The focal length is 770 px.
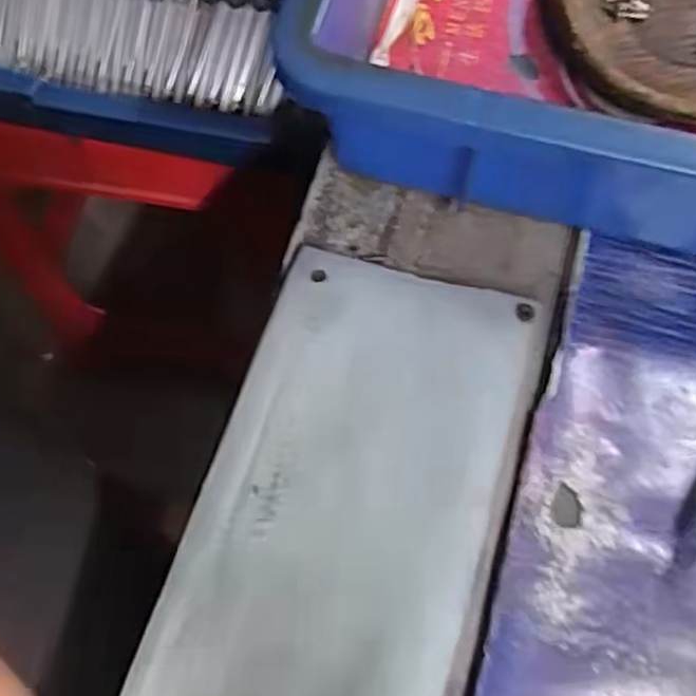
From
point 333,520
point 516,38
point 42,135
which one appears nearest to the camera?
point 333,520

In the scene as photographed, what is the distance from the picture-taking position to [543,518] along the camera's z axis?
10.43 inches

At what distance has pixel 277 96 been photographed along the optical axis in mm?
471

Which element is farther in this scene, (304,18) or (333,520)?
(333,520)

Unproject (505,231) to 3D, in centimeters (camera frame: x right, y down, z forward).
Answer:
(6.2, -4.6, 30.2)

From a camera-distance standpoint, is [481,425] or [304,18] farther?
[481,425]

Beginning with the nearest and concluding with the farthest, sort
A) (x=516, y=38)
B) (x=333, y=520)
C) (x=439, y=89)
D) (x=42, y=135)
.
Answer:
1. (x=439, y=89)
2. (x=333, y=520)
3. (x=516, y=38)
4. (x=42, y=135)

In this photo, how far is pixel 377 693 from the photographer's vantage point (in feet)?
0.801

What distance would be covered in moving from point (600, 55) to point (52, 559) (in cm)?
36.7

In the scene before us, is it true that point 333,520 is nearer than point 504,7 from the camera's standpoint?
Yes

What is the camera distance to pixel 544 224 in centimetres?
30.1

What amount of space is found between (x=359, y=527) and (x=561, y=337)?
0.332 feet

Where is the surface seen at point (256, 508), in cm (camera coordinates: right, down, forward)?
(-3.0, 5.3, 26.3)

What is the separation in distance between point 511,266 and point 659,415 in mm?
78

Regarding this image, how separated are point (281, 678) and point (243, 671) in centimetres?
1.2

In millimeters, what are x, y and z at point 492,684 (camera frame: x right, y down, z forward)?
(46, 106, 247)

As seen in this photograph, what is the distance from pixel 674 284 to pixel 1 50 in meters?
0.427

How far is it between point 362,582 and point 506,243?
0.138 meters

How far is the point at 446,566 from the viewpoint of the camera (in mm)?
257

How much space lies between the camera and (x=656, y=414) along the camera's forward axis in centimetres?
27.8

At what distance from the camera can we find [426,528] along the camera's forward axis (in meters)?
0.260

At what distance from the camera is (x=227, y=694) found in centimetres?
24.5

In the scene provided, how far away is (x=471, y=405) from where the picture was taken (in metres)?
0.272
